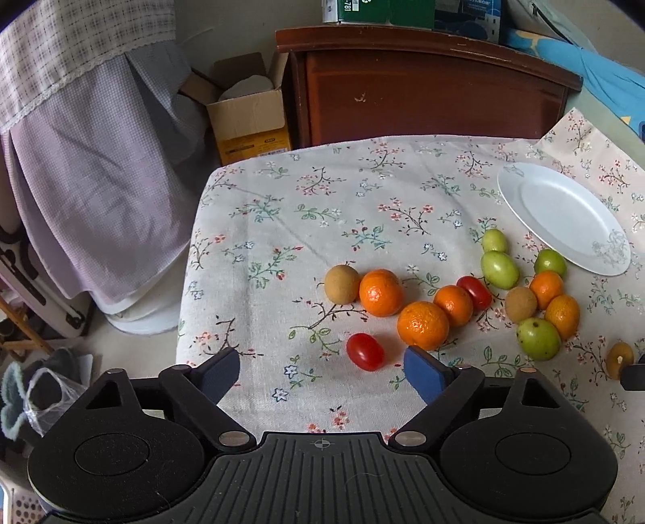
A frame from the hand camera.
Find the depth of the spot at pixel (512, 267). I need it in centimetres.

20.3 centimetres

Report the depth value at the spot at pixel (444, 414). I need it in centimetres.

6.9 centimetres

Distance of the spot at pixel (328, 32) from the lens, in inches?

9.6 inches

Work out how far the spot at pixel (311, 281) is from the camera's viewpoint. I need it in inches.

9.1 inches

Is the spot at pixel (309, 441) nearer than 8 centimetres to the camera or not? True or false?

true

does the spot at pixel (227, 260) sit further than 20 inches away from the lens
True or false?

false

